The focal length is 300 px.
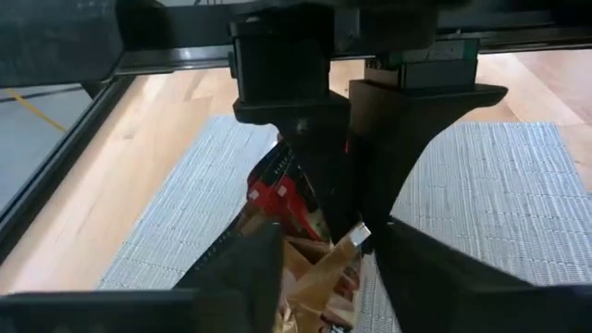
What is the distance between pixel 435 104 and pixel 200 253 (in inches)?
8.62

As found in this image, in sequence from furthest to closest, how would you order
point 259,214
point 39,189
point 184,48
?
point 39,189, point 259,214, point 184,48

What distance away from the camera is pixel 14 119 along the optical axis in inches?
97.28

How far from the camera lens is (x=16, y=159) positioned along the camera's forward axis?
2042 millimetres

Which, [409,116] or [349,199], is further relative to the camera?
[349,199]

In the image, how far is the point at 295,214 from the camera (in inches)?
6.25

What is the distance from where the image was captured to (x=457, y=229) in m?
0.22

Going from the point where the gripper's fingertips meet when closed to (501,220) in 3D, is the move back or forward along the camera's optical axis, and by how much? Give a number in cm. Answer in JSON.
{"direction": "forward", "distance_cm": 10.5}

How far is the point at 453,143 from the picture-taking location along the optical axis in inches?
10.75

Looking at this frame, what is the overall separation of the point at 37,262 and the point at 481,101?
14.05 inches

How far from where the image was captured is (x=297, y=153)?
89 mm

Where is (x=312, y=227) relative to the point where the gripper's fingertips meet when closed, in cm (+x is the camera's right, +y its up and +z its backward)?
(-0.3, -1.1, -4.5)

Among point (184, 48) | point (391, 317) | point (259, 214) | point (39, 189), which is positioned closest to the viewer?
point (184, 48)

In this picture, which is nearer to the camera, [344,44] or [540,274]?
[344,44]

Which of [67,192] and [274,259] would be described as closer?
[274,259]

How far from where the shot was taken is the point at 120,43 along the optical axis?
2.53 inches

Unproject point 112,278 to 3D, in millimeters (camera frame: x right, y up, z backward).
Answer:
(-152, -89, -242)

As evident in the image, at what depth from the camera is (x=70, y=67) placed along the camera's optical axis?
2.54 inches

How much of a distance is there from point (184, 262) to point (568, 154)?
12.81 inches

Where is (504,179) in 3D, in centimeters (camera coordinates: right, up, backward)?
(16.5, -0.8, -23.8)

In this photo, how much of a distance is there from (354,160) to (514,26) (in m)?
0.06

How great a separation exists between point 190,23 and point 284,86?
0.03 meters

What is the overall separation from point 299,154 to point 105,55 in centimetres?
5.3

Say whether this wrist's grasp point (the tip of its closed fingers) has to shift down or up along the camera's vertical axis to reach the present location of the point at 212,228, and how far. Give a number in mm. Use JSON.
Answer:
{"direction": "down", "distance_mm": 32}

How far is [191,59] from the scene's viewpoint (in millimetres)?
88

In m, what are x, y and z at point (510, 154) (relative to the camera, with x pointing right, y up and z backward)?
(0.181, 0.012, -0.253)

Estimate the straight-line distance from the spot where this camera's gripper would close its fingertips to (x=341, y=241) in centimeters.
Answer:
1.0
